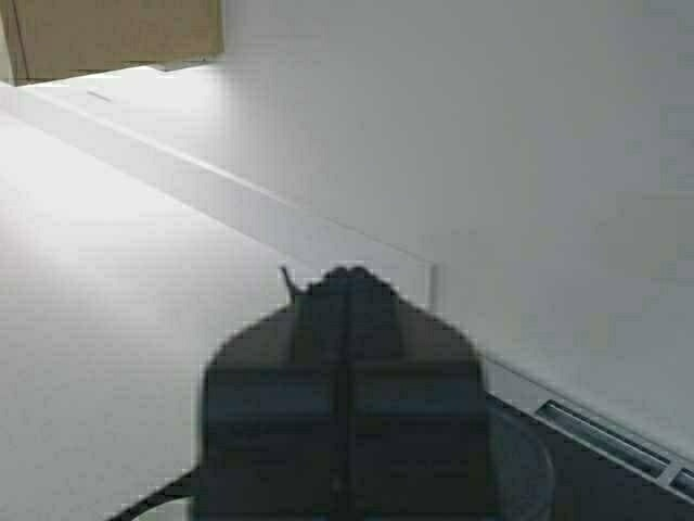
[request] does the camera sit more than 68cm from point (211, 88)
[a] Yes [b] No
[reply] [a] Yes
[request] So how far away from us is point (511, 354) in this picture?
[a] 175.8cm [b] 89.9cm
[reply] [b] 89.9cm
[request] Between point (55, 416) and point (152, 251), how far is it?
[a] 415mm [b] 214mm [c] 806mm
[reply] [a] 415mm
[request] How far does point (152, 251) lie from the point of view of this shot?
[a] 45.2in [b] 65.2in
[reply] [a] 45.2in
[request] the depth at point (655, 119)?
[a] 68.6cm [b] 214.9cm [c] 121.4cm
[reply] [a] 68.6cm
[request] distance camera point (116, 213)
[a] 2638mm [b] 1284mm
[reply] [b] 1284mm
